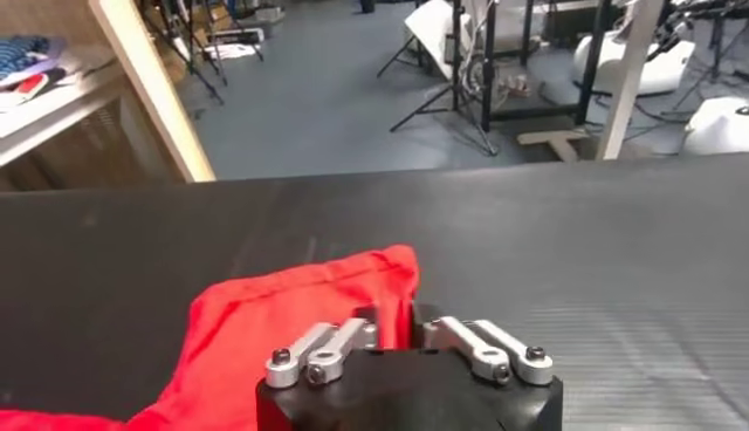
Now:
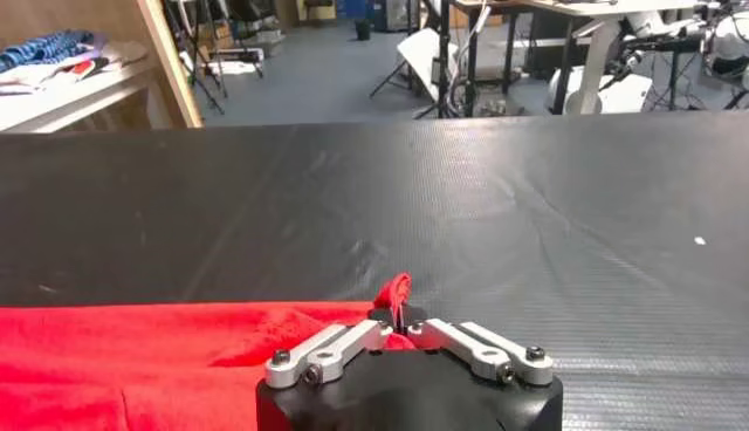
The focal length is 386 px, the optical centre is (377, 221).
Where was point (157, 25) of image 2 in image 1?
[118, 26]
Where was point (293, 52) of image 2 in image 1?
[294, 29]
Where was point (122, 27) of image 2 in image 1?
[89, 24]
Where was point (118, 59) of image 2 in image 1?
[78, 68]
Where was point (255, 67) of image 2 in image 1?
[255, 49]
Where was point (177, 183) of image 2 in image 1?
[92, 311]
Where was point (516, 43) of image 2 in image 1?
[536, 9]
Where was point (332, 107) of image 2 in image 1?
[338, 90]
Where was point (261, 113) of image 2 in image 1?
[263, 100]
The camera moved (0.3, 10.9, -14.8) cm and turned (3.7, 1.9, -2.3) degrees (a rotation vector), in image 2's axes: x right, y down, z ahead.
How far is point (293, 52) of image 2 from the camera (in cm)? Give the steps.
In image 1: (294, 29)
Lens distortion: small
With the camera's turn undone = (294, 29) rotated by (-3.7, -1.9, 2.3) degrees = (290, 55)
Disparity in x = 290 - 293 = -3 px, too small to triangulate
Depth by eye ≈ 485.9 cm
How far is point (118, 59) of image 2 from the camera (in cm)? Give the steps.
In image 1: (78, 68)
Lens distortion: small
With the camera's turn undone = (78, 68) rotated by (-3.7, -1.9, 2.3) degrees = (71, 81)
Disparity in x = 71 - 118 = -47 px
Pixels from centre = 71 - 377 = -306 px
Depth = (focal length × move right - pixels from centre × move ahead) / disparity = (386 × 0.3 - (-306) × (-14.8)) / (-47) = (115.8 - 4528.8) / (-47) = -4413 / (-47) = 93.9 cm
